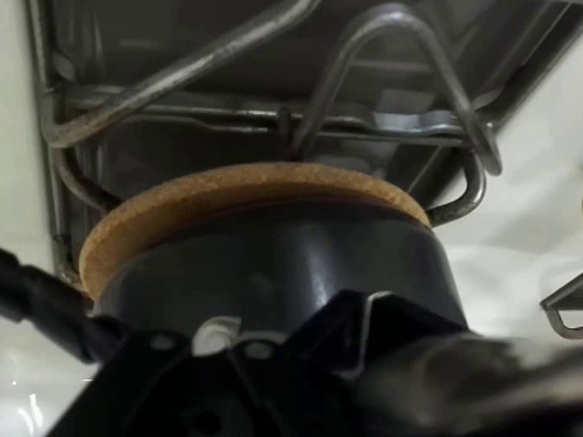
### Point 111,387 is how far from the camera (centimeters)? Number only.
10.8

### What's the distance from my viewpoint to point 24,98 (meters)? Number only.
0.270

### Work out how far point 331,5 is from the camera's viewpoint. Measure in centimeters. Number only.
25.2

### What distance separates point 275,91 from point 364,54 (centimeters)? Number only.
4.2

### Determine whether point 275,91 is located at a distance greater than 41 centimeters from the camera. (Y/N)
N

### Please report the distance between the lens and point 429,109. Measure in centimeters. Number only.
32.4

